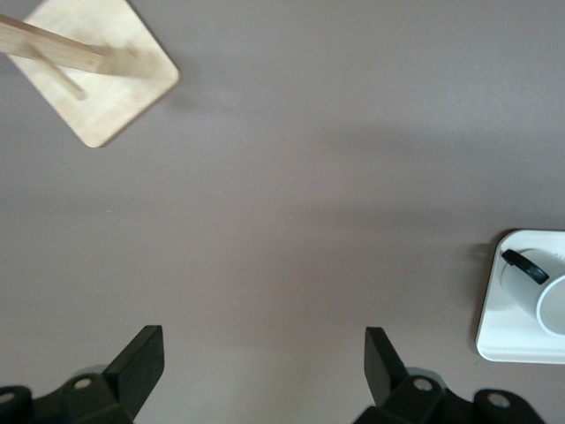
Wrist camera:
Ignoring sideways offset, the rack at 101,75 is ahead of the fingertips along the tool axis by 11 in.
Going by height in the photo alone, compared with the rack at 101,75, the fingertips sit lower.
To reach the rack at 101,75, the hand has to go left.
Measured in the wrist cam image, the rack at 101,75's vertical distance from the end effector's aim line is 8 in up.
